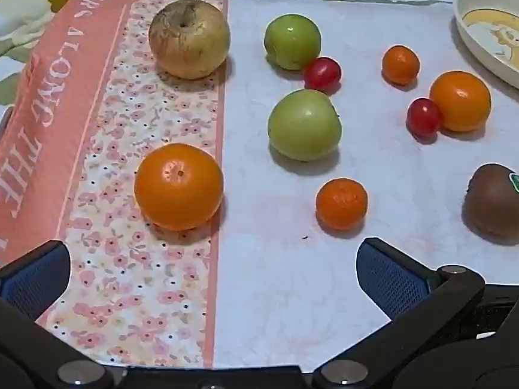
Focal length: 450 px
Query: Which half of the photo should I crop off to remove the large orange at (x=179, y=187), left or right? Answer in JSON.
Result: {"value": "left"}
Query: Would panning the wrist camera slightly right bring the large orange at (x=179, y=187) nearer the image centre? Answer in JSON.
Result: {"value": "no"}
